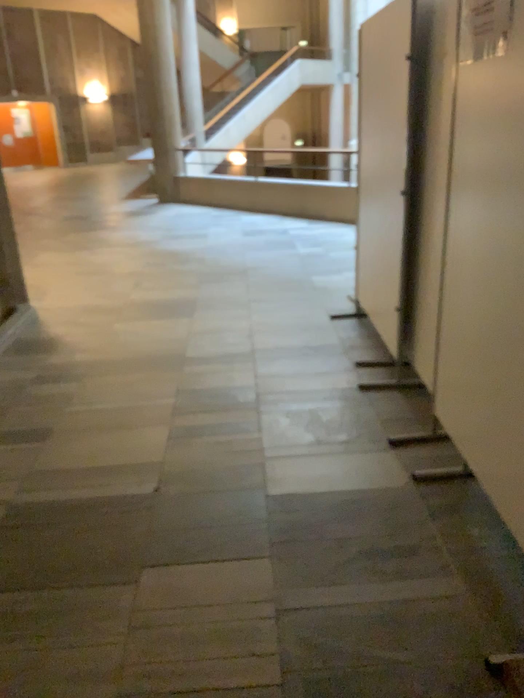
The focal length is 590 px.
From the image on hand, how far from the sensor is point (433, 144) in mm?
2529

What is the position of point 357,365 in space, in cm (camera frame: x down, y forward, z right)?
(11, 356, 57)

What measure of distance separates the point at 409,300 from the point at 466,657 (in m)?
1.85

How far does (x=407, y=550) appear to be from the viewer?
6.77 feet

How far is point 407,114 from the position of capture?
9.22 ft

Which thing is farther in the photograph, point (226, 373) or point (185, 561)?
point (226, 373)

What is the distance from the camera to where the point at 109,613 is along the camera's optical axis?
6.14 feet

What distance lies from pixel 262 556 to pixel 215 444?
81 centimetres

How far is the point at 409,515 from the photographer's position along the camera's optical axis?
7.36 feet

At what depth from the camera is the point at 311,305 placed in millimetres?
4672

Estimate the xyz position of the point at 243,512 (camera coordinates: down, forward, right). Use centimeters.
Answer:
(65, 231, -8)

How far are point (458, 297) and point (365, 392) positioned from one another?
3.53 feet

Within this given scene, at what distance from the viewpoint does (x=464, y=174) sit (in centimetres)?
212

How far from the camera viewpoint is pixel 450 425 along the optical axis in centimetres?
243

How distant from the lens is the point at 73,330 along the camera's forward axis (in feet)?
14.4

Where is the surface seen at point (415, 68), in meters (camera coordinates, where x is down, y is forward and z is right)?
(-1.30, 2.75, 0.71)

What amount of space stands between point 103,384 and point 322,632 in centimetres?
216

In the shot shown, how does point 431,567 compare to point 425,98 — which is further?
point 425,98

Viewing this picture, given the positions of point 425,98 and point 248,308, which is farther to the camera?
point 248,308

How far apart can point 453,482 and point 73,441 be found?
1.78 meters

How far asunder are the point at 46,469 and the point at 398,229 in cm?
207

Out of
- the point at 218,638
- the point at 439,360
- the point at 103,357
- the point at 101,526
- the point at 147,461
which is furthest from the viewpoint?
the point at 103,357

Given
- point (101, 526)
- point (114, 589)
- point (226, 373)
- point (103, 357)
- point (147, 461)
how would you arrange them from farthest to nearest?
point (103, 357) → point (226, 373) → point (147, 461) → point (101, 526) → point (114, 589)
